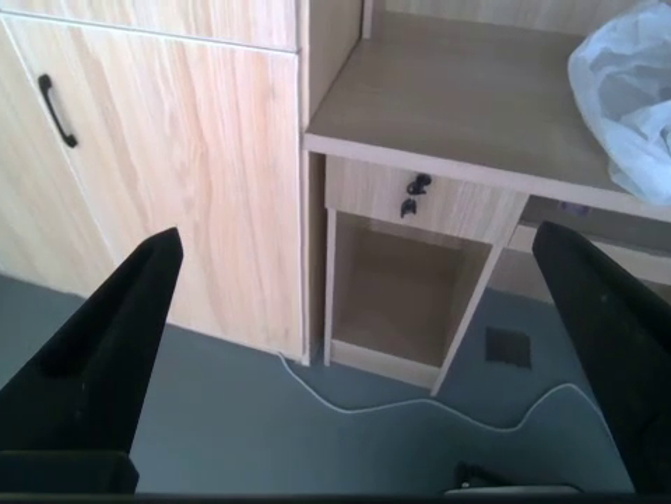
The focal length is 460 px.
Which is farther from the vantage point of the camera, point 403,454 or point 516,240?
point 403,454

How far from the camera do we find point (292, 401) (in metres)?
1.040

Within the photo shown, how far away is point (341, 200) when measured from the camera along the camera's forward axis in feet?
2.287

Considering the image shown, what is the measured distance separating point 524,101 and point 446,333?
1.664 ft

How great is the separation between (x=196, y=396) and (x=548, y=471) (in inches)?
30.66

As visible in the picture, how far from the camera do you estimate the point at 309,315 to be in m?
0.925

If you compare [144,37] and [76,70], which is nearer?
[144,37]

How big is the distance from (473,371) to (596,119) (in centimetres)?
67.7

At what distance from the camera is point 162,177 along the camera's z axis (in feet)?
2.404

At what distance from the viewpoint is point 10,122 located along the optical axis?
73.2 centimetres

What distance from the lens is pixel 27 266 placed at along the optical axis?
1069 millimetres

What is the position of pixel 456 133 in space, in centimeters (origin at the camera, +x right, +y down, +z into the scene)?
(16.3, -16.0, 63.3)

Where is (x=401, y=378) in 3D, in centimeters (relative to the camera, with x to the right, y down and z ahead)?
(15.2, 29.5, 106.7)

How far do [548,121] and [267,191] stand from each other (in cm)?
41.6

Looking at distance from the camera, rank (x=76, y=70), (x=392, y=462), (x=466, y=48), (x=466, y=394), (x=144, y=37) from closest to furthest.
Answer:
1. (x=144, y=37)
2. (x=76, y=70)
3. (x=466, y=48)
4. (x=392, y=462)
5. (x=466, y=394)

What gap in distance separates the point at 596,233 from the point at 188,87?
1.945 ft

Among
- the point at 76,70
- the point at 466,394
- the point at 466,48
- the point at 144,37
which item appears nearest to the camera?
the point at 144,37

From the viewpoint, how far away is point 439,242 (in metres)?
1.190

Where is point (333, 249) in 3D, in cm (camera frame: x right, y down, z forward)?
(-0.5, -0.2, 79.6)

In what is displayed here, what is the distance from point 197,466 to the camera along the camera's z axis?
0.940 metres

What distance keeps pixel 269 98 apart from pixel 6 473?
57.8 cm

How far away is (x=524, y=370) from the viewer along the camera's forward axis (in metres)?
1.101

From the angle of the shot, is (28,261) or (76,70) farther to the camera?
(28,261)
